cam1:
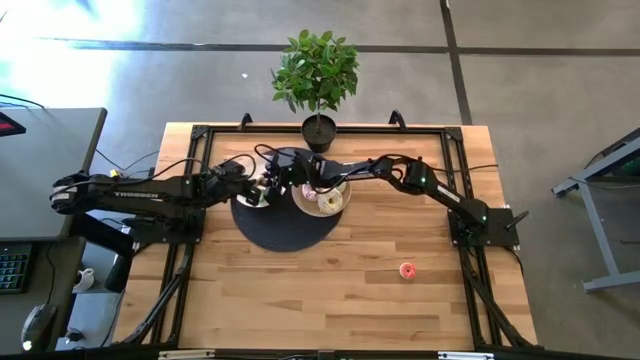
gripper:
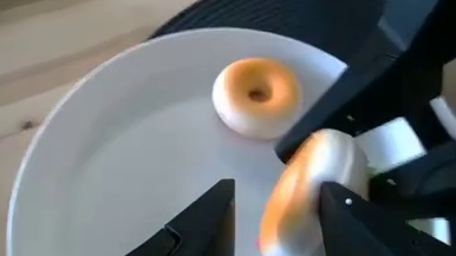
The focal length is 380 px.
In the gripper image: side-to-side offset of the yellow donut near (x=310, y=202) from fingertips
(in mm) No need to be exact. right by 8 millimetres
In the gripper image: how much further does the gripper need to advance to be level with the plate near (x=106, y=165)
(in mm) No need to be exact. 82 millimetres
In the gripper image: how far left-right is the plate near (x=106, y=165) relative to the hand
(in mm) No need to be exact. left by 84 millimetres
